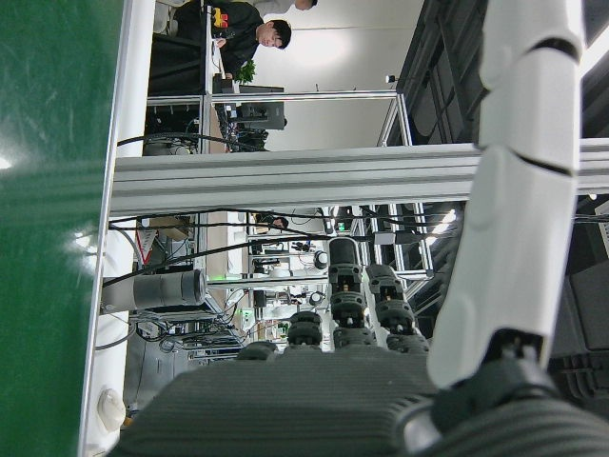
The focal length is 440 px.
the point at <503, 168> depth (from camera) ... 81 mm
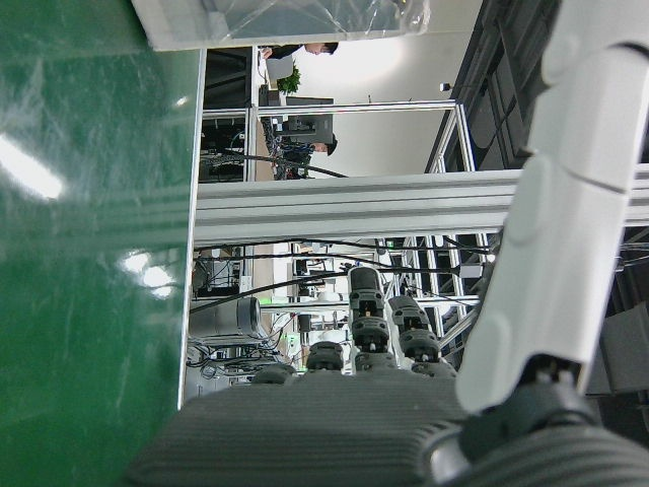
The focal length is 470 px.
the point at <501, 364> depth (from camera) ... 75 mm
